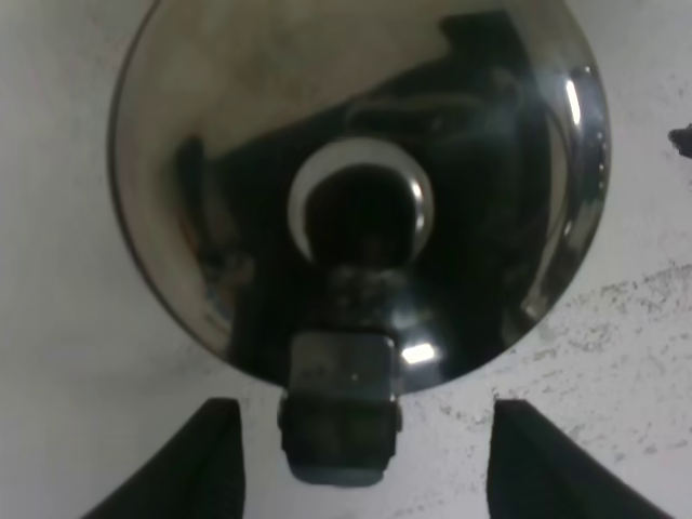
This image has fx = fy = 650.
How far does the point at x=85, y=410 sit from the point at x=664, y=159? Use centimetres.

19.2 cm

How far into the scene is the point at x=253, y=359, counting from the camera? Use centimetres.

10.3 cm

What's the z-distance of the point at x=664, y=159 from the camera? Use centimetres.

18.3 cm

